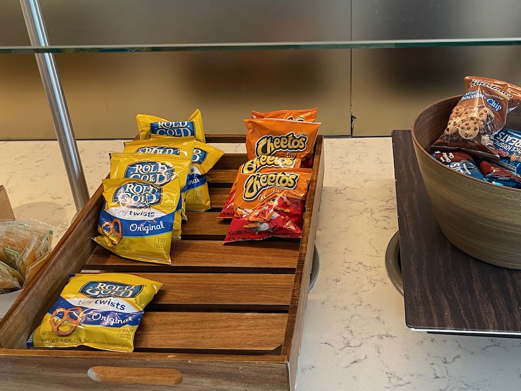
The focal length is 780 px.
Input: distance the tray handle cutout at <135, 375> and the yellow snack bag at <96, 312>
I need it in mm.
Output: 122 mm
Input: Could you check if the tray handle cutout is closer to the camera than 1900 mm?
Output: Yes
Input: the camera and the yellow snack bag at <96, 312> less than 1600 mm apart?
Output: Yes
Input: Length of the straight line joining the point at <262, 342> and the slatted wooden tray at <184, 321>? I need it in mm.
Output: 107 mm
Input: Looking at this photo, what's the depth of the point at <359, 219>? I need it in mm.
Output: 1269 mm
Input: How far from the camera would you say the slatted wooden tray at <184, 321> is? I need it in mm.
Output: 968 mm
